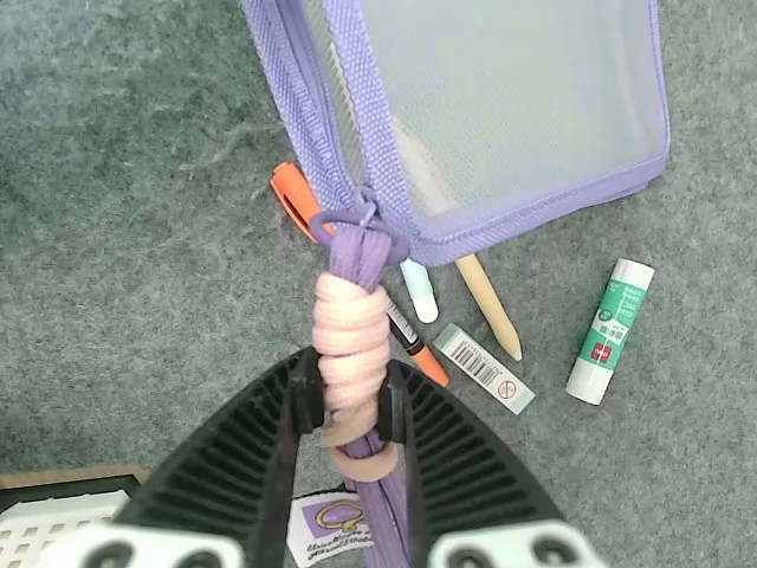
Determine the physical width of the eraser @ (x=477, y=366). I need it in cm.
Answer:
1.6 cm
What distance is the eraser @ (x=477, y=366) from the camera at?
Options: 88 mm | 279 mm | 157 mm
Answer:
279 mm
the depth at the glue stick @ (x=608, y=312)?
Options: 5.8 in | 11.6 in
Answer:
11.6 in
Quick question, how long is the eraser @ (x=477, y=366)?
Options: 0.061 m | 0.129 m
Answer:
0.061 m
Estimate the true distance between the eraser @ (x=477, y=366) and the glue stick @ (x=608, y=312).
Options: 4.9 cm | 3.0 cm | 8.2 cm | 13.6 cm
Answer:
8.2 cm
